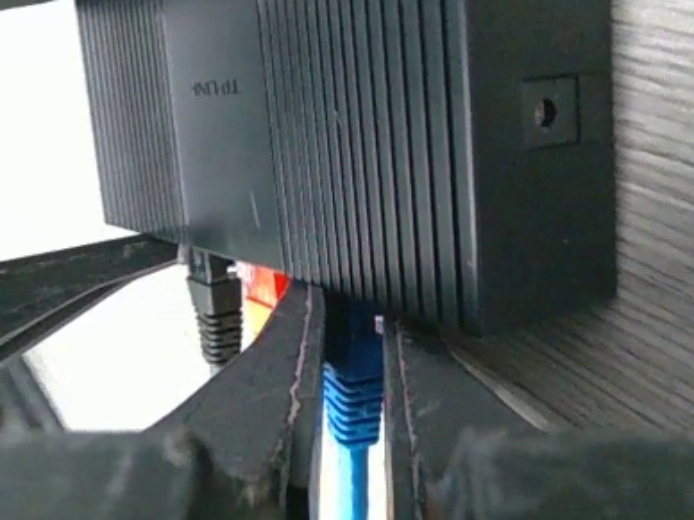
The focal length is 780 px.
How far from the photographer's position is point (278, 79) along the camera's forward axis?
0.126m

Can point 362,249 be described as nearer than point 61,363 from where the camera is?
Yes

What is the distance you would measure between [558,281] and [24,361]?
1.359 feet

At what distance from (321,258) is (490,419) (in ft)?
0.162

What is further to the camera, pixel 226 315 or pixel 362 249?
pixel 226 315

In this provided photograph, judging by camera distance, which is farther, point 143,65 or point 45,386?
point 45,386

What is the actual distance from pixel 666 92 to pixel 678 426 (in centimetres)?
4.7

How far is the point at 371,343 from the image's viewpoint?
13.1 cm

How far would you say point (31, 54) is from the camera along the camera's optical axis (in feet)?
1.083

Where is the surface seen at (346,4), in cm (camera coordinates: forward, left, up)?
(10.8, 0.0, 3.6)

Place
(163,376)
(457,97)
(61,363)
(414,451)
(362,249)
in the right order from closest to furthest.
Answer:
(414,451) < (457,97) < (362,249) < (163,376) < (61,363)

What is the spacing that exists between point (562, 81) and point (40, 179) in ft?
1.008

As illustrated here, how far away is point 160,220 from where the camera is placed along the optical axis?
177 millimetres

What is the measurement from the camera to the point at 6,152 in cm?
39.7

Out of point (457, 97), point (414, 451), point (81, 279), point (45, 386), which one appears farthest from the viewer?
point (45, 386)

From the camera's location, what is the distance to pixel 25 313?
166 mm

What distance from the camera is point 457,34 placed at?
0.093 meters

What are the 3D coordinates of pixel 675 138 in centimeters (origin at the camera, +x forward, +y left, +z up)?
(10.0, -4.3, 1.6)

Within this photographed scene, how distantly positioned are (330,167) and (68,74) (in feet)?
0.695

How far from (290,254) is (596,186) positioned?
5.3 centimetres

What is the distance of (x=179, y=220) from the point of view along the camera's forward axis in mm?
169

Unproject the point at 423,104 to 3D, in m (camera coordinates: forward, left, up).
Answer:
(0.100, -0.010, 0.020)

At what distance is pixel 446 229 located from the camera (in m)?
0.101
